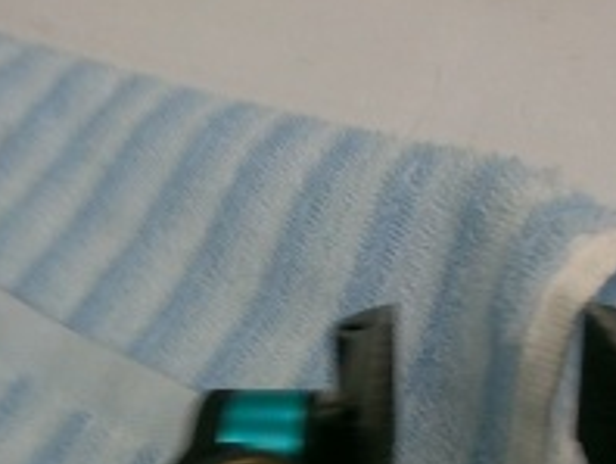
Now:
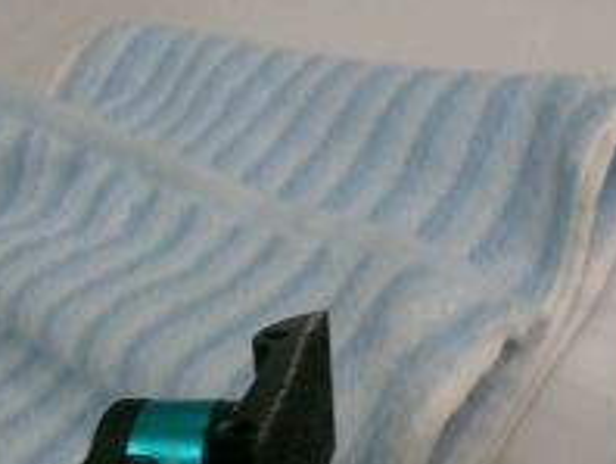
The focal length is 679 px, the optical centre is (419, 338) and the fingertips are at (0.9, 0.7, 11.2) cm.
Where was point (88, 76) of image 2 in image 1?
out of view
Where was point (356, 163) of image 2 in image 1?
[190, 270]
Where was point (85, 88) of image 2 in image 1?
out of view
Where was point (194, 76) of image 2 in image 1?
out of view
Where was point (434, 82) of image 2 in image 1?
[303, 143]
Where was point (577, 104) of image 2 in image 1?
[516, 220]
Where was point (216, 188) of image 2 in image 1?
out of view
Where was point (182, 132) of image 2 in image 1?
out of view
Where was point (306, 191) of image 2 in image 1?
[114, 312]
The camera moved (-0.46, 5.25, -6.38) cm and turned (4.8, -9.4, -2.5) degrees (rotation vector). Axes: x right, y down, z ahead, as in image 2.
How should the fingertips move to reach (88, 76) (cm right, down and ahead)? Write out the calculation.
In image 1: out of view, so can't triangulate
Depth by eye ≈ 28.9 cm
Right of the camera ≈ -14.2 cm
Down from the camera ≈ -11.3 cm
From the fingertips = (right, down, depth) - fingertips = (-14.2, -11.3, 28.9) - (0.9, 0.7, 11.2) = (-15.1, -12.0, 17.7) cm
Would closing now pinch that exact spot? no
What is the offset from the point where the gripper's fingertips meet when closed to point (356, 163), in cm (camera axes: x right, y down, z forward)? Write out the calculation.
In image 1: (190, 270)
Lens distortion: small
With the camera's turn undone = (190, 270) rotated by (-4.8, 9.4, 2.5) degrees = (311, 322)
Disparity in y = 322 - 163 = 159 px
Pixels from centre = 322 - 338 = -16 px
Depth = (focal length * move down - pixels from centre * move ahead) / disparity = (679 * 5.25 - (-16) * (-6.38)) / 159 = (3564.75 - 102.08) / 159 = 3462.67 / 159 = 21.8 cm
Right of the camera = (x - centre x) * depth / focal length = (356 - 419) * 21.8 / 679 = -2.0 cm
Down from the camera = (y - centre y) * depth / focal length = (163 - 338) * 21.8 / 679 = -5.6 cm
From the fingertips = (right, down, depth) - fingertips = (-2.0, -5.6, 21.8) - (0.9, 0.7, 11.2) = (-2.9, -6.3, 10.6) cm
Would closing now pinch that exact spot? no
